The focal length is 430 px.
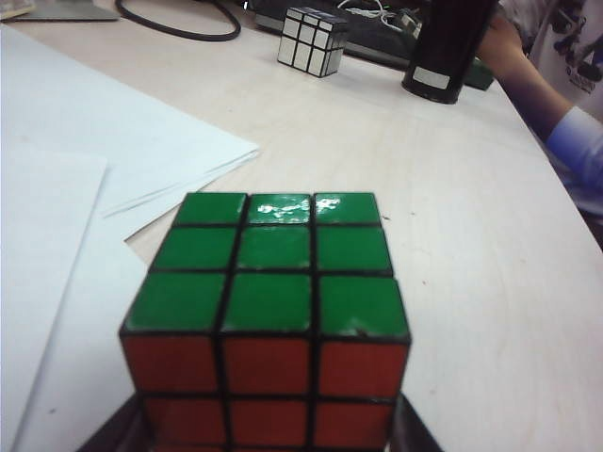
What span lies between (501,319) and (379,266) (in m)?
0.14

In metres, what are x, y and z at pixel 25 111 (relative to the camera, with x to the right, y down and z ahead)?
(-0.166, -0.068, 0.252)

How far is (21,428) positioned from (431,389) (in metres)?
0.13

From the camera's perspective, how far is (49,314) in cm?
14.5

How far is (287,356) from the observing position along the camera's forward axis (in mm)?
87

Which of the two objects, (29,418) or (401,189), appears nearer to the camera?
(29,418)

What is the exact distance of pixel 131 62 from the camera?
369 millimetres

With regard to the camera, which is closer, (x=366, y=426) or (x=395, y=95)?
(x=366, y=426)

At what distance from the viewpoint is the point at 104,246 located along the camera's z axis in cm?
17.8

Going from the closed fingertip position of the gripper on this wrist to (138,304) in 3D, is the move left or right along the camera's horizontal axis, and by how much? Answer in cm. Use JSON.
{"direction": "left", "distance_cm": 2.6}

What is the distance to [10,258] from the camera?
0.524ft

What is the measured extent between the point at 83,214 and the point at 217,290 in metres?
0.13

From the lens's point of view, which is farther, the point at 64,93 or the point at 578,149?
the point at 578,149

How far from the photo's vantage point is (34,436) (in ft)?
0.37

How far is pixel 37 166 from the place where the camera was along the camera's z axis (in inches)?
8.31

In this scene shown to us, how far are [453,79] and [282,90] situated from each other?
0.750 ft

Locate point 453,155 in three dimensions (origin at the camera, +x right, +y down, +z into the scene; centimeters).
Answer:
(13.0, -6.5, 38.8)

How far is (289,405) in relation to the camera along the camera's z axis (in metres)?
0.09

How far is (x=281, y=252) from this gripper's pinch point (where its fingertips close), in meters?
0.03

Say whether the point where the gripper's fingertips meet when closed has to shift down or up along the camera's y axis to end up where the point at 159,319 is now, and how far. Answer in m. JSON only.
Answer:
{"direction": "up", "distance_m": 0.019}

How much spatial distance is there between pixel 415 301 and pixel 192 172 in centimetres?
14.2

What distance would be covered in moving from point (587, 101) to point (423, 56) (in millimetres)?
461

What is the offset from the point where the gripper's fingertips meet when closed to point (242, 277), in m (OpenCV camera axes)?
(-0.006, -0.026, 0.002)

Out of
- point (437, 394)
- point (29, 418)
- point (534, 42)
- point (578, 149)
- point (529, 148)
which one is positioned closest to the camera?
point (29, 418)

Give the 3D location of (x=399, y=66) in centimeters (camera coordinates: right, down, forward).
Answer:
(13.5, -24.0, 64.0)

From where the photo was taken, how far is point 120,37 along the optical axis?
16.52 inches

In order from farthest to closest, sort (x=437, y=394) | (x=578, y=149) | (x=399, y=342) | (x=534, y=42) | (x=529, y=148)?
(x=534, y=42)
(x=578, y=149)
(x=529, y=148)
(x=437, y=394)
(x=399, y=342)
